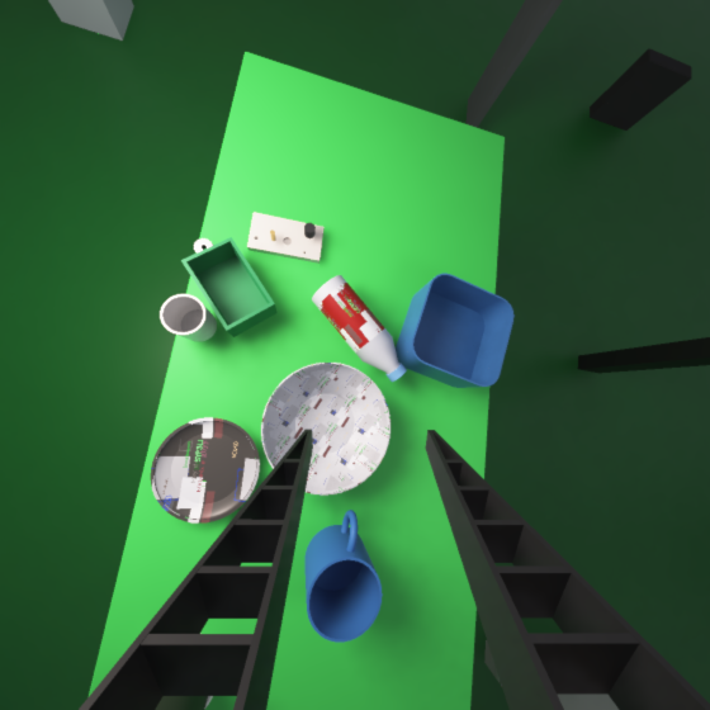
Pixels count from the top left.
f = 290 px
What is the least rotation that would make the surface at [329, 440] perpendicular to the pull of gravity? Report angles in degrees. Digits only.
0
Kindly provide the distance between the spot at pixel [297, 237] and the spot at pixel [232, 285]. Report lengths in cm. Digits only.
12.8
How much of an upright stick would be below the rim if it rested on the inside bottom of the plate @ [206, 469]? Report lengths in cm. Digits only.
0.8
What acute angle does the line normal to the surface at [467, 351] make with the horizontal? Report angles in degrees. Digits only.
90
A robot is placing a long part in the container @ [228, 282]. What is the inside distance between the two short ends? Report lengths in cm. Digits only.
10.4
